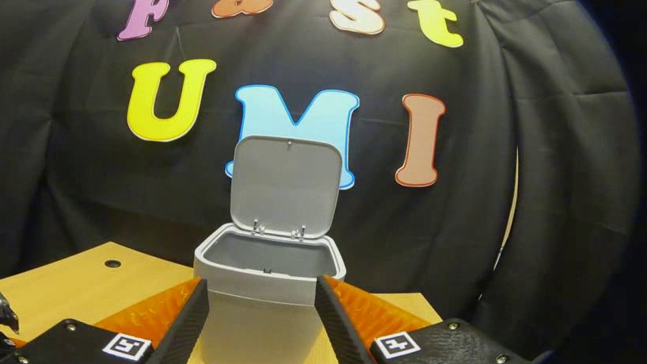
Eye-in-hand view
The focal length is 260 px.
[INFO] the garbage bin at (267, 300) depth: 25.9 cm
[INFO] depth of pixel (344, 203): 68.4 cm
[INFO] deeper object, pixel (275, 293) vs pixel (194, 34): pixel (194, 34)
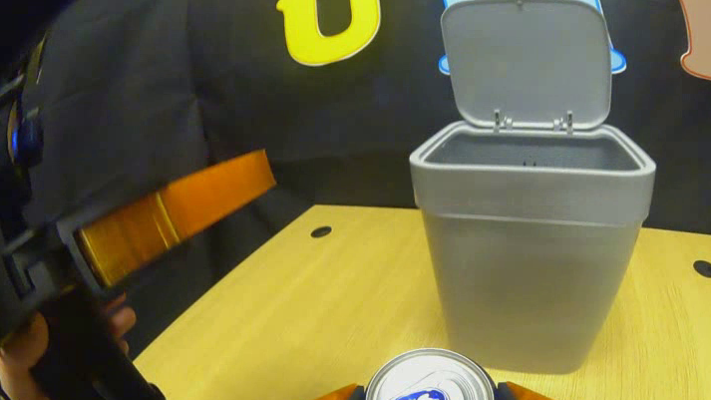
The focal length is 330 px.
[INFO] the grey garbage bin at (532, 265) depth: 21.7 cm
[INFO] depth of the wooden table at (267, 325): 47.6 cm
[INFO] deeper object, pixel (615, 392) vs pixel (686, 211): pixel (686, 211)
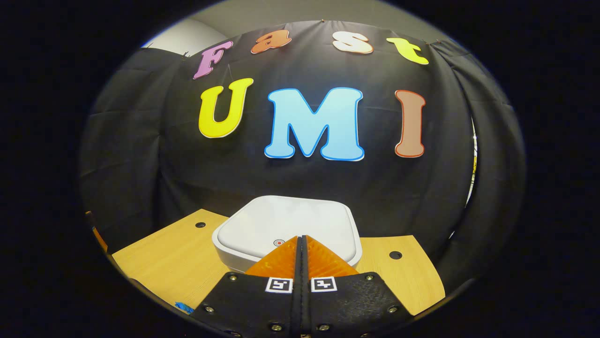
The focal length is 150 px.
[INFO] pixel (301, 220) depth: 21.1 cm
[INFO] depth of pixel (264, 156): 52.7 cm
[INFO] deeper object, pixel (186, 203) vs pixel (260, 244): pixel (186, 203)
